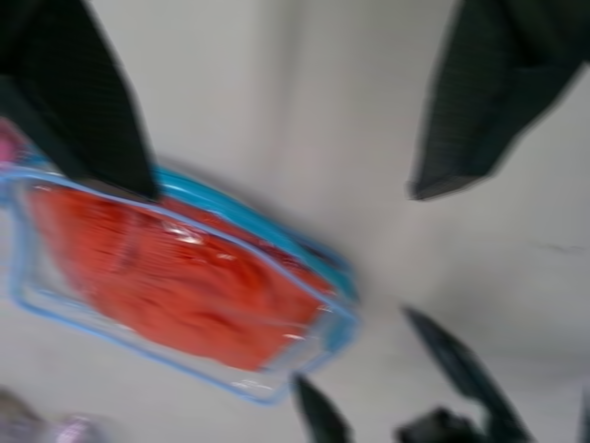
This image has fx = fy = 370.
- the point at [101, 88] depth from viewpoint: 7 cm.
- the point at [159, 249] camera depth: 24 cm.
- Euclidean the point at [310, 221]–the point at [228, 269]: 6 cm.
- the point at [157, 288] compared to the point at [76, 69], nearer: The point at [76, 69].
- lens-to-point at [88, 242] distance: 24 cm.
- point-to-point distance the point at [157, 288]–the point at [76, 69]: 22 cm.
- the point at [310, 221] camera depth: 25 cm.
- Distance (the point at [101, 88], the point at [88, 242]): 20 cm.
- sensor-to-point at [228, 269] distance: 25 cm.
